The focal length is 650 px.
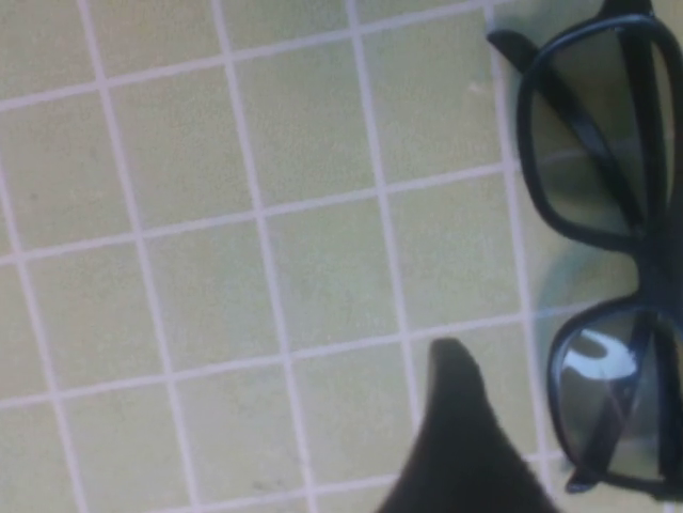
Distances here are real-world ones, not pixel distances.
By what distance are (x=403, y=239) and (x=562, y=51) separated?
79mm

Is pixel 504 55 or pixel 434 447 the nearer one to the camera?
pixel 434 447

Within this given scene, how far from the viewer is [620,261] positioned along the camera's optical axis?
0.223 metres

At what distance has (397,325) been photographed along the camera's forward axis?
22.4 cm

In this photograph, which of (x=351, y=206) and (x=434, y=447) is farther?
(x=351, y=206)

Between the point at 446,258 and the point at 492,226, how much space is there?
0.74 inches

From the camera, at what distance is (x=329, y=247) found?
0.722 ft

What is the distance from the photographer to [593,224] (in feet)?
0.722

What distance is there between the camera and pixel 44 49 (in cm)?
21.0

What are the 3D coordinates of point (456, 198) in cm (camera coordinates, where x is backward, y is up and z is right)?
(-21.8, 2.4, 3.9)

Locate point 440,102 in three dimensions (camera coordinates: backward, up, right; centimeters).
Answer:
(-21.4, 5.5, 3.3)

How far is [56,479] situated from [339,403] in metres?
0.104

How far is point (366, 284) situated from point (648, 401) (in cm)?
10.6

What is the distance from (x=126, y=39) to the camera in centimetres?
20.9

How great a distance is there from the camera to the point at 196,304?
8.75 inches

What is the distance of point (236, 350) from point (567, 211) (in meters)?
0.122

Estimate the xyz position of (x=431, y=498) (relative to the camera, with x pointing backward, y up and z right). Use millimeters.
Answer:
(-68, -24, 10)

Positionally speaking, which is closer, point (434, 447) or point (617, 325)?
point (434, 447)

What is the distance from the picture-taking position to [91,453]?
22.9cm

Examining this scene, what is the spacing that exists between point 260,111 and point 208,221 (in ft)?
0.133

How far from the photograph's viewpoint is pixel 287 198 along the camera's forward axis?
21.7 cm
